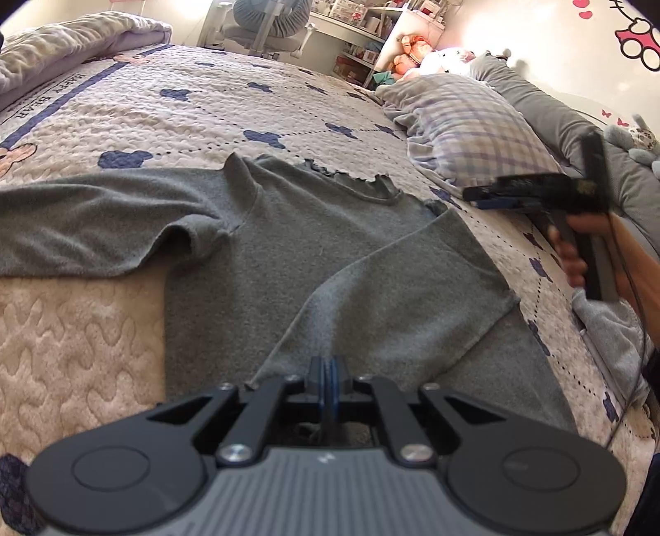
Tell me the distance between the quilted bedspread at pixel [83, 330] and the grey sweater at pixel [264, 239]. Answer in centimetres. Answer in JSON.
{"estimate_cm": 14.8}

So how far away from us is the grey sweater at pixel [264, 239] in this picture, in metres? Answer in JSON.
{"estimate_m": 0.233}

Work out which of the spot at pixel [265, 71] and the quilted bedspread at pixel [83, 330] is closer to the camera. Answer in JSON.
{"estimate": "quilted bedspread at pixel [83, 330]"}

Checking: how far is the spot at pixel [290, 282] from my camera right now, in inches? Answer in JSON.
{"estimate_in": 8.6}

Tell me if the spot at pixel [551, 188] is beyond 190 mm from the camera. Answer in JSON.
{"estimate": true}

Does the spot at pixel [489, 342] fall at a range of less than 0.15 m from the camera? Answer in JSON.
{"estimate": false}

